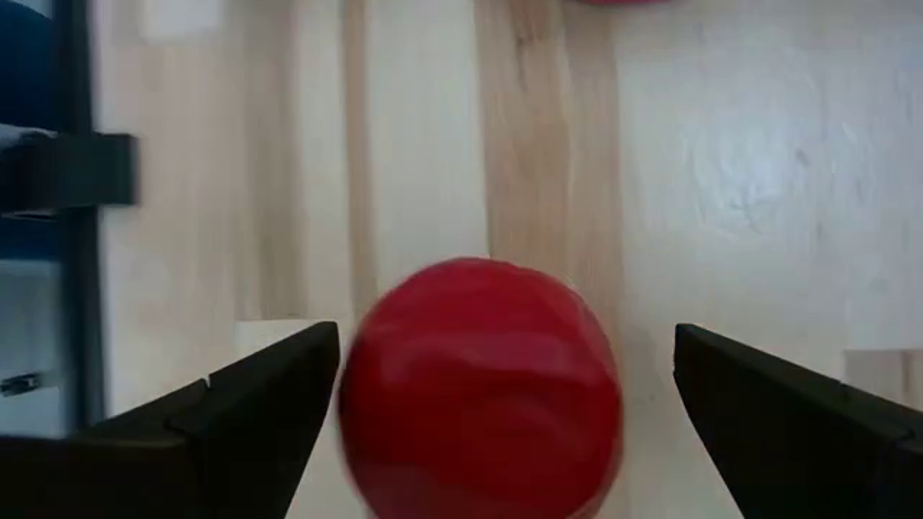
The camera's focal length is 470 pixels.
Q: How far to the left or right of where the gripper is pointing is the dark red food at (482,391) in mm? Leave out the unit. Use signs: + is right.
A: -7
